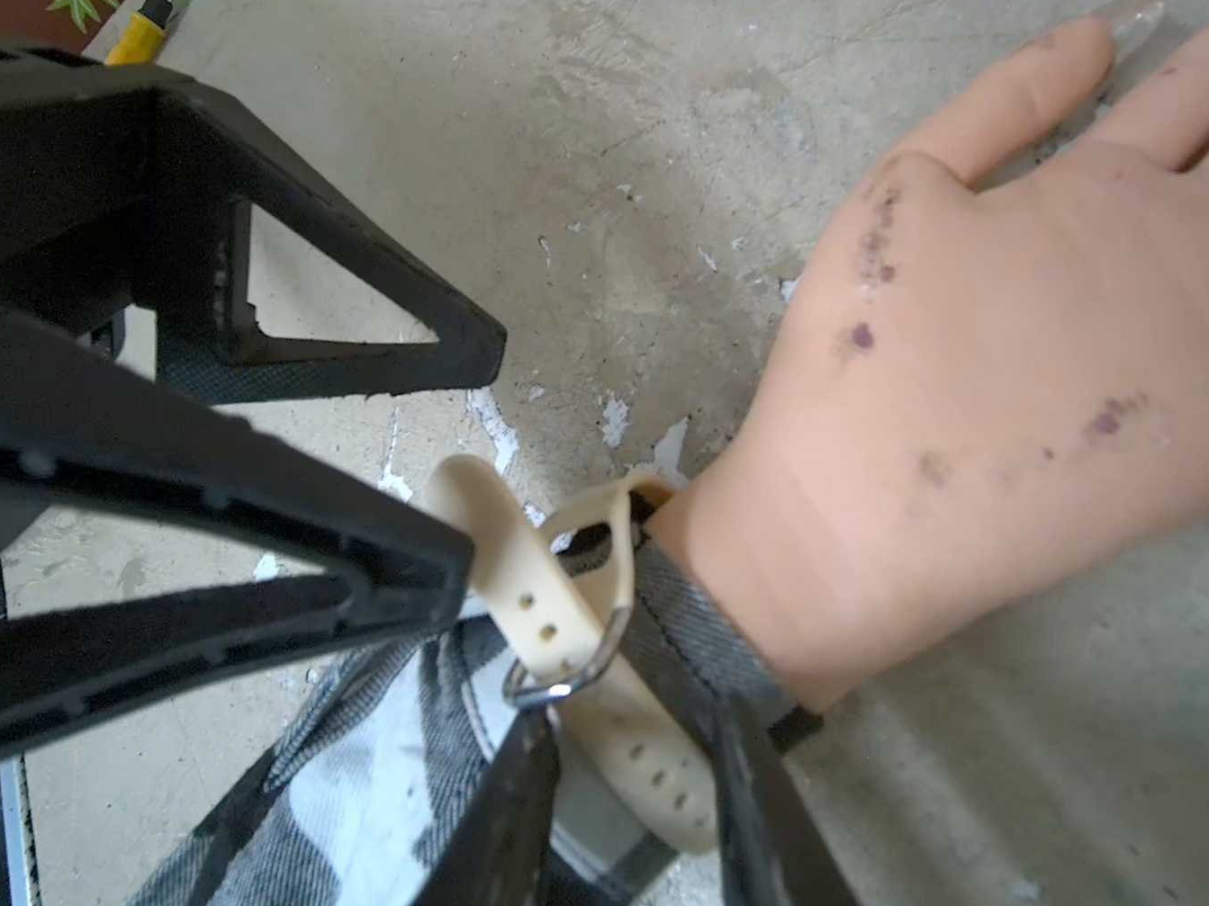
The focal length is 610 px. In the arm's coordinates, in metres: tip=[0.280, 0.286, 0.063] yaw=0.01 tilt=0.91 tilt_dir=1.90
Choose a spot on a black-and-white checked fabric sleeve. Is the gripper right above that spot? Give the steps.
Black-and-white checked fabric sleeve: at (321, 840)
Where the gripper would land: (630, 732)
Gap right in the image ≈ -0.057 m
Gap up in the image ≈ -0.018 m
Image right, in the arm's axes = (cos(yaw), sin(yaw)) = (cos(0.01), sin(0.01)) = (1.000, 0.010)
Image up, in the arm's axes = (-sin(yaw), cos(yaw)) = (-0.010, 1.000)
Move = gap right · image right + gap up · image up = -0.057 · (1.000, 0.010) + (-0.018) · (-0.010, 1.000) = (-0.057, -0.019) m
Goal = tip + move = (0.280, 0.286) + (-0.057, -0.019) = (0.223, 0.267) m
Distance to move = √((-0.057)² + (-0.019)²) = 0.060 m
Lined up (within 0.02 m)? 0.060 ≥ 0.02, so no
